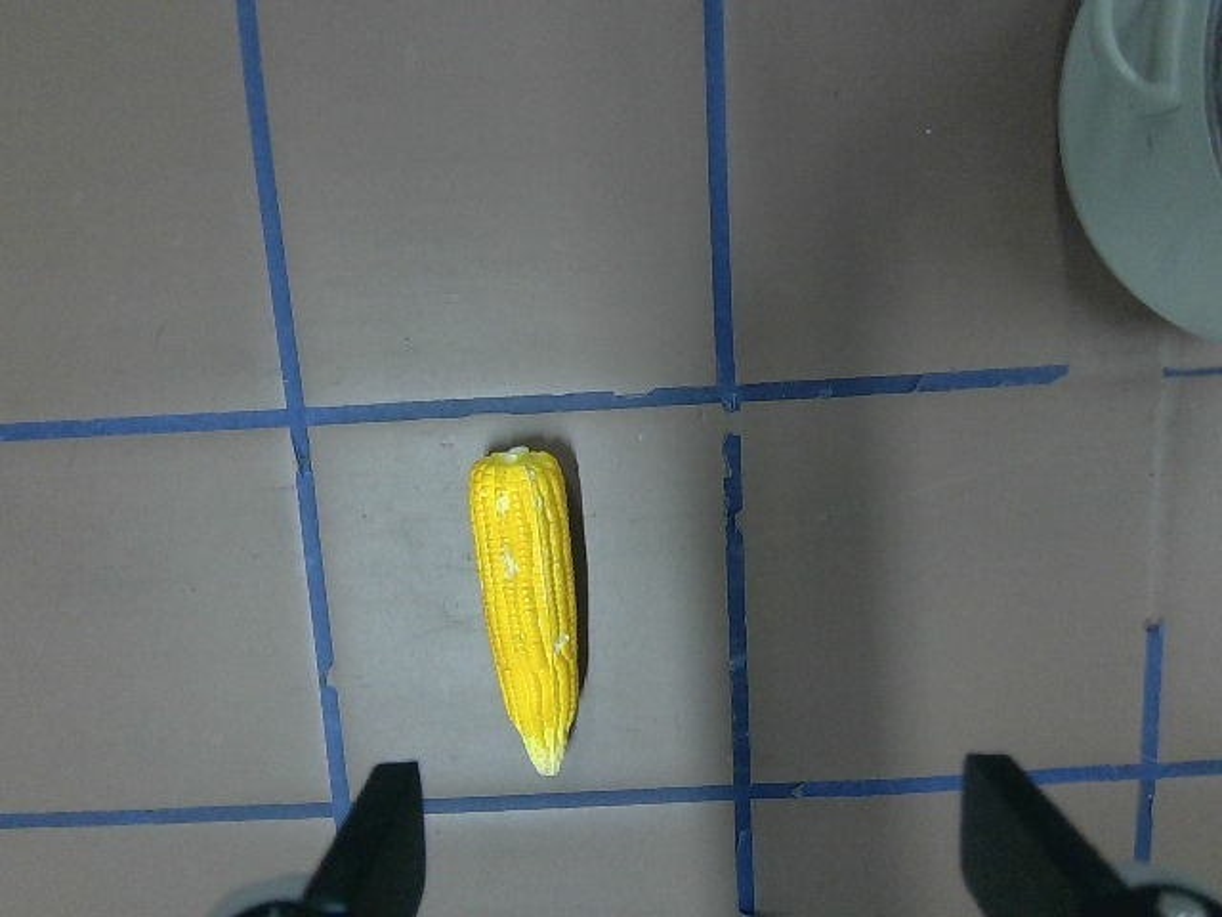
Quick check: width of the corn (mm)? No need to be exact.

48mm

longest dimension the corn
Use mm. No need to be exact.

186mm

